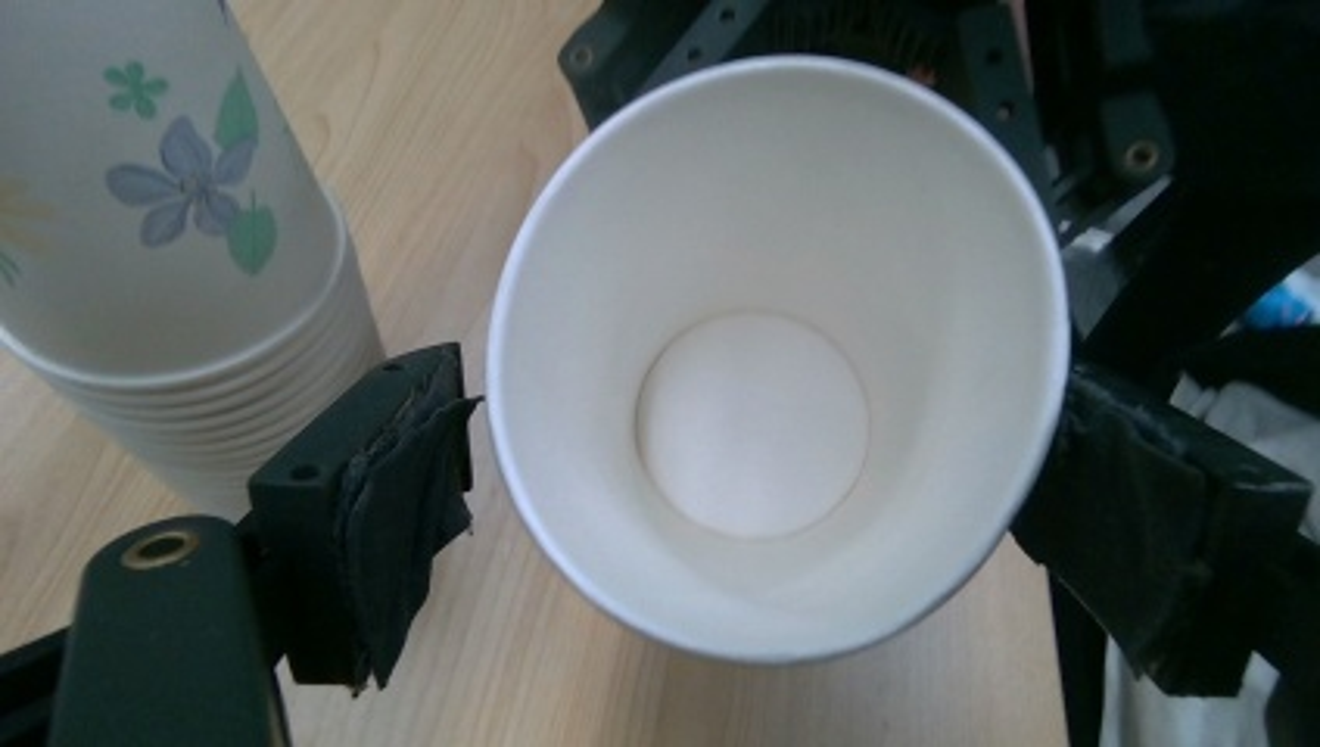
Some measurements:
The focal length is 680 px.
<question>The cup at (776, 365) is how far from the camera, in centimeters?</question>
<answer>About 12 centimeters.</answer>
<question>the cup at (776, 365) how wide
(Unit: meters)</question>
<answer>Probably around 0.07 meters.</answer>
